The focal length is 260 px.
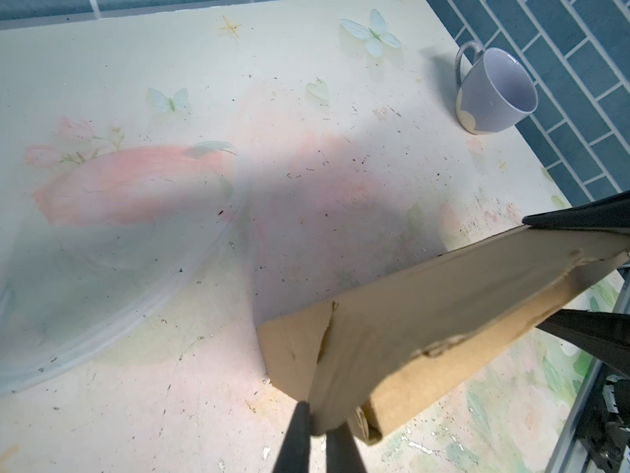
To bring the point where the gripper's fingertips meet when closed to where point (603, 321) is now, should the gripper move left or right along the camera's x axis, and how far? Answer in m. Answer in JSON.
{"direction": "right", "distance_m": 0.180}

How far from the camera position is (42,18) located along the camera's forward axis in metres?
0.312

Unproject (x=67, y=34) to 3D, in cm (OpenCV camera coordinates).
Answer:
(-26.3, -20.0, 30.0)

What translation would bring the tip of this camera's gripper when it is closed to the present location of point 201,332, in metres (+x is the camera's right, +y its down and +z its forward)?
(-0.105, 0.025, 0.151)

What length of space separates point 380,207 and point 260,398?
25.8cm

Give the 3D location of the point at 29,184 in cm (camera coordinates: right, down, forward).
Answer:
(-25.2, -4.3, 23.8)

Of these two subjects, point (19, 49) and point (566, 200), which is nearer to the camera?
point (19, 49)

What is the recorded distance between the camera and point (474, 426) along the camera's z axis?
0.299 metres

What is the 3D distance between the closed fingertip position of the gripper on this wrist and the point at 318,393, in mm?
10

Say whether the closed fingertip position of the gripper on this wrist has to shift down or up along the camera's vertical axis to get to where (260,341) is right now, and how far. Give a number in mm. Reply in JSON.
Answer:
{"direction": "down", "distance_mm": 36}

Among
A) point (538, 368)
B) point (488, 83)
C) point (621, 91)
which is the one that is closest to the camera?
point (538, 368)

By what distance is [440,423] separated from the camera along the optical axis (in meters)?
0.287

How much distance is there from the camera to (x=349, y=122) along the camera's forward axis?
399 mm

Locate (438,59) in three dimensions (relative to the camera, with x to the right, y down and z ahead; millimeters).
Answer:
(240, -319, 542)

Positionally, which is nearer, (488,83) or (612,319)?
(612,319)

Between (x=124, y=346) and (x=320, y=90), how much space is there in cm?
37.7

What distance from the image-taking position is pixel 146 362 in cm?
21.9

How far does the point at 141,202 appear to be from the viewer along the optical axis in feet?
0.863

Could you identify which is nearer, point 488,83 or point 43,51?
point 43,51

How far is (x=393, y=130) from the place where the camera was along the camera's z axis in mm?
425

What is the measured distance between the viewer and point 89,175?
0.843 feet

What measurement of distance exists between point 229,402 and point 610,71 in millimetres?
763

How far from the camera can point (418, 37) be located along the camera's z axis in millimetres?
543

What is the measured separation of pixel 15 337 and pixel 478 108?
2.023ft

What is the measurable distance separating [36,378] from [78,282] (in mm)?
72

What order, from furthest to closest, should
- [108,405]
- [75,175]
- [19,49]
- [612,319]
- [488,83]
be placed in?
[488,83] → [19,49] → [75,175] → [108,405] → [612,319]

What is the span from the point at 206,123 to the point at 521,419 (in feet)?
1.719
